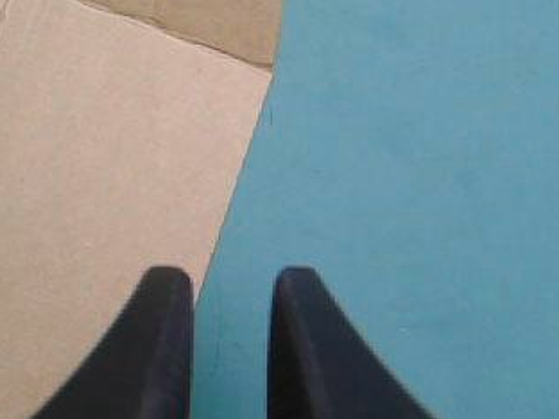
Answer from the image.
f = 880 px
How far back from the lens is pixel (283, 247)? 12.5 in
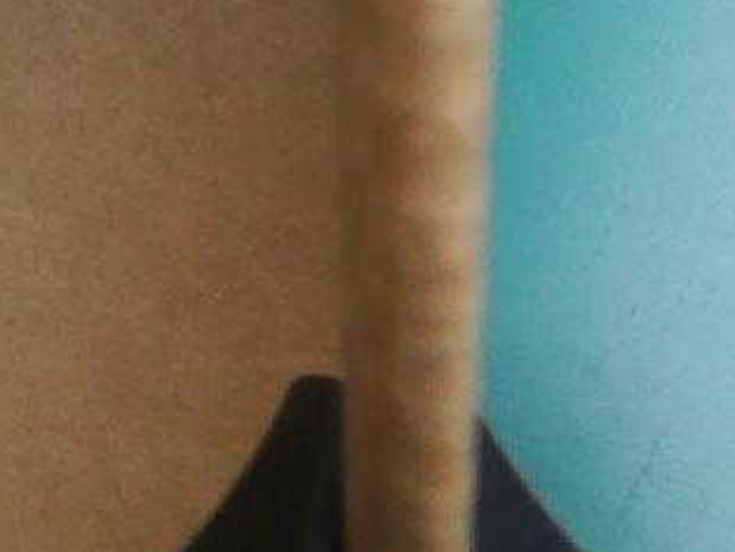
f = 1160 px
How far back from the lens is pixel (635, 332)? 13.7 in
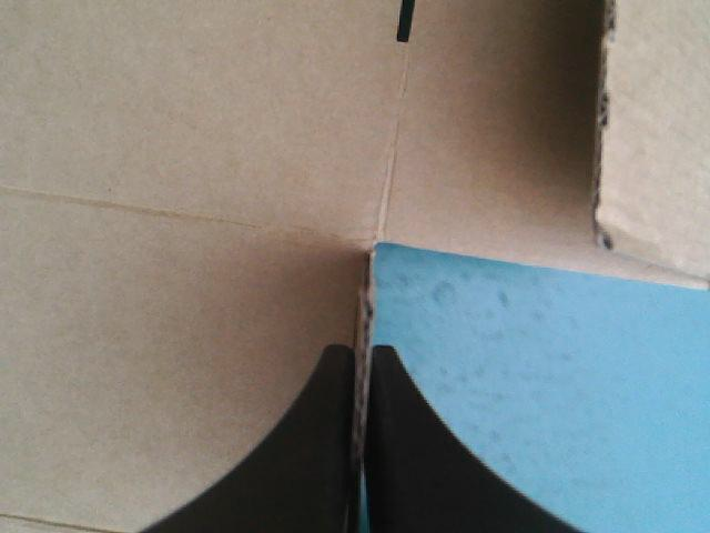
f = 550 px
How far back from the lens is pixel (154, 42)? 7.8 in
